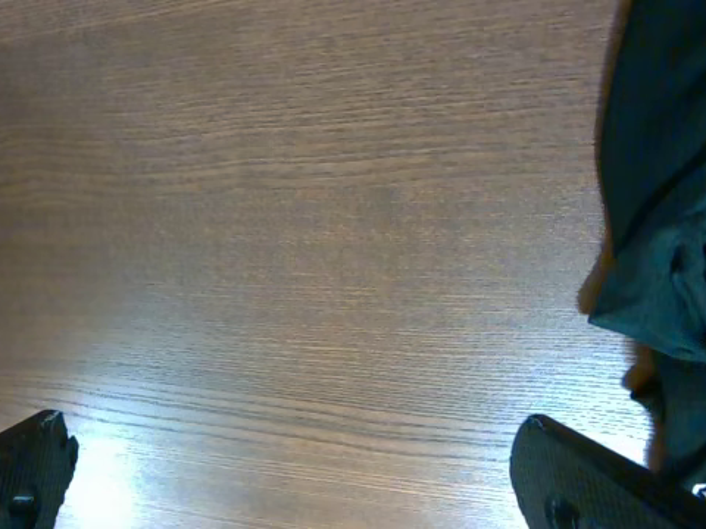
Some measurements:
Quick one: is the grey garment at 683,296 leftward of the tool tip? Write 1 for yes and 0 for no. 0
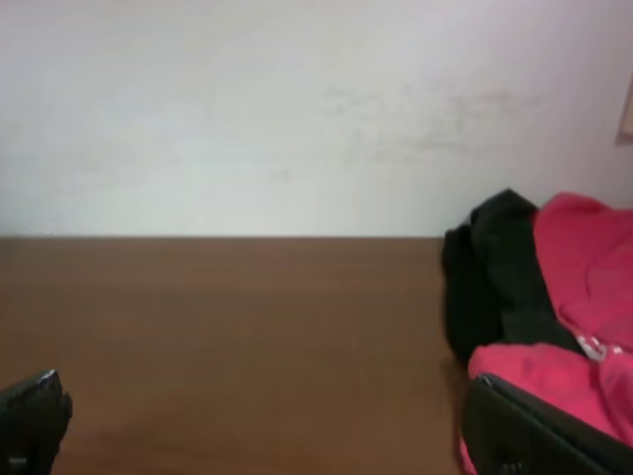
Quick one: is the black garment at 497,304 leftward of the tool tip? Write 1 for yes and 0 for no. 0
